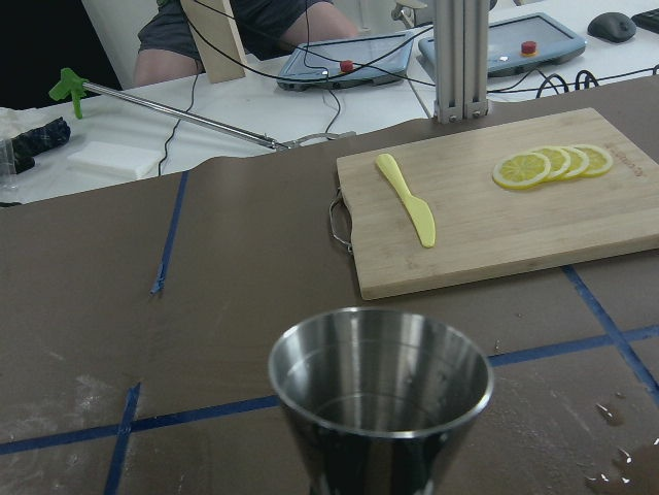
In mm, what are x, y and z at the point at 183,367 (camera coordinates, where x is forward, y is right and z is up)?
(428, -131, -105)

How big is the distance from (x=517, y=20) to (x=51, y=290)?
1.100m

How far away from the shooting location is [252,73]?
1218 mm

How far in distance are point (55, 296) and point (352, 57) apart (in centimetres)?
82.9

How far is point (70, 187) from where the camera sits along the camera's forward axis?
93.6 centimetres

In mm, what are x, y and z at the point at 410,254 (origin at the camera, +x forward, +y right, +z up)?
(461, 77, -4)

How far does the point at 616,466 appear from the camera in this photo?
30.6 cm

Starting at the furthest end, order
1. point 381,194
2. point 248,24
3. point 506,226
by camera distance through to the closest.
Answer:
point 248,24, point 381,194, point 506,226

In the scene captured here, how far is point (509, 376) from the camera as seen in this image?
14.42 inches

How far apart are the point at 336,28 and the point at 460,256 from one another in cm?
116.6

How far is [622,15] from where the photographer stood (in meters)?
1.025

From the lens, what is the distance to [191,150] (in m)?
0.965

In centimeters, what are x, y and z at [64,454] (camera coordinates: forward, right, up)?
(38.4, -21.4, -16.4)

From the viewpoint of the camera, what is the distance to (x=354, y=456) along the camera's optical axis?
18.4 cm

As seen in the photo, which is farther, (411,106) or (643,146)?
(411,106)

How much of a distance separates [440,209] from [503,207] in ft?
0.204

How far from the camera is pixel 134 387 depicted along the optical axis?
1.385 ft

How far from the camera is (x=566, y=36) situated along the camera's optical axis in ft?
3.248

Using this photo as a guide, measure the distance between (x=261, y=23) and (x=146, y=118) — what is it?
0.566 metres

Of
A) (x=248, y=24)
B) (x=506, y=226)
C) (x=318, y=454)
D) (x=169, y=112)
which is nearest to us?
(x=318, y=454)

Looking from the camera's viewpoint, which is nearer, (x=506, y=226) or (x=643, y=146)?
(x=506, y=226)

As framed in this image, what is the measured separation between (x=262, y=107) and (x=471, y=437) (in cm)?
88.0

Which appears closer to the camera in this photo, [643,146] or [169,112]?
[643,146]
